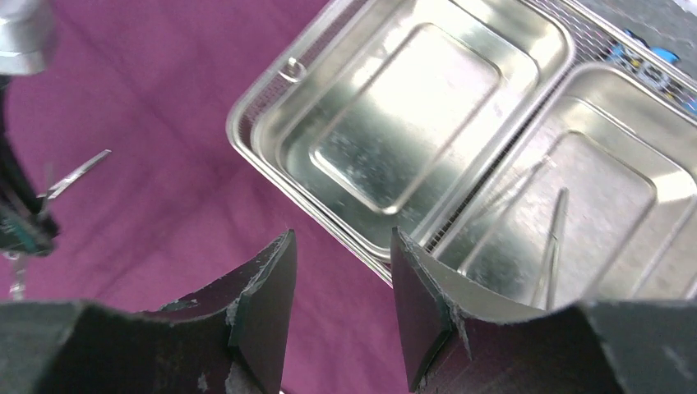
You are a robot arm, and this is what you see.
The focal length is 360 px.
the tray near <606, 147> horizontal offset from tool tip ... 22.8 centimetres to the right
the cloth near <173, 213> distance from lens ... 31.6 centimetres
the cloth near <173, 213> sideways correction ... 15.4 centimetres to the left
